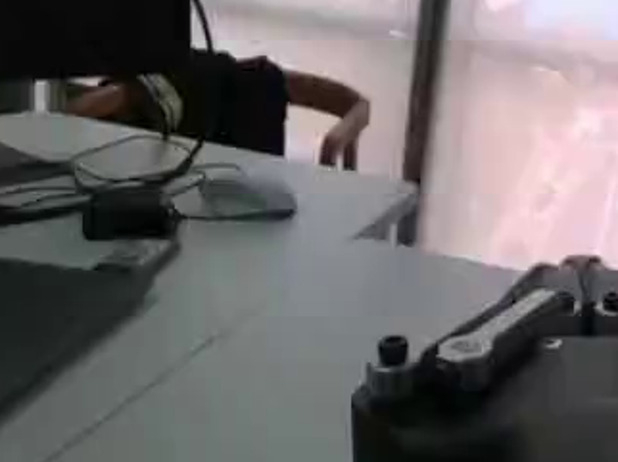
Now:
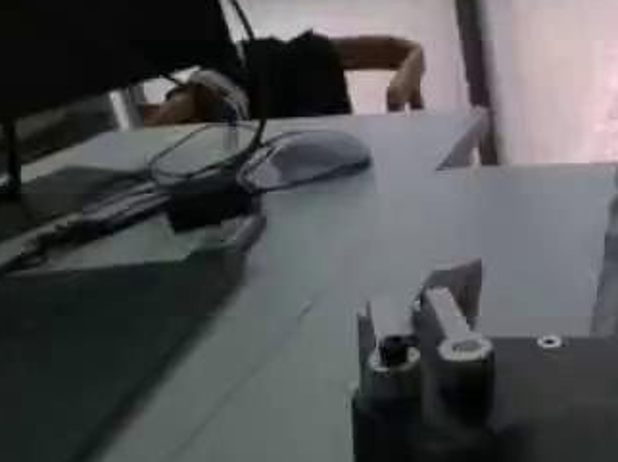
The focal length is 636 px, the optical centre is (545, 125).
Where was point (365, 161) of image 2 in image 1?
[289, 212]
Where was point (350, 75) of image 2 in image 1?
[291, 109]
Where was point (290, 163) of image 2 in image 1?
[217, 196]
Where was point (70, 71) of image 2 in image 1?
[23, 51]
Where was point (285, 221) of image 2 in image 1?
[197, 253]
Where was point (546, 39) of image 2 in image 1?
[488, 121]
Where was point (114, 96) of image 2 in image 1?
hidden
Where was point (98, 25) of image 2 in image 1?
[67, 14]
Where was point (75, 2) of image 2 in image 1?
out of view
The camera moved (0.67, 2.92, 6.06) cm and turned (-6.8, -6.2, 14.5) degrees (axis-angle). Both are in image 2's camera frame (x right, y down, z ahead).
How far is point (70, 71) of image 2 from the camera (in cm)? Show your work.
Same point in image 1: (23, 51)
Lens distortion: too large to triangulate
Depth by eye ≈ 68.0 cm
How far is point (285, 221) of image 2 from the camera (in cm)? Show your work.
Same point in image 1: (197, 253)
Lens distortion: small
With the camera's turn undone = (197, 253) rotated by (6.8, 6.2, -14.5) degrees = (318, 241)
Shift in x = 318 − 285 = 33 px
Pixels from centre = 318 − 545 = -227 px
Depth = (focal length × move right − pixels from centre × move ahead) / shift = (636 × 0.67 − (-227) × 6.06) / 33 = (426.12 − (-1375.62)) / 33 = 1801.74 / 33 = 54.6 cm
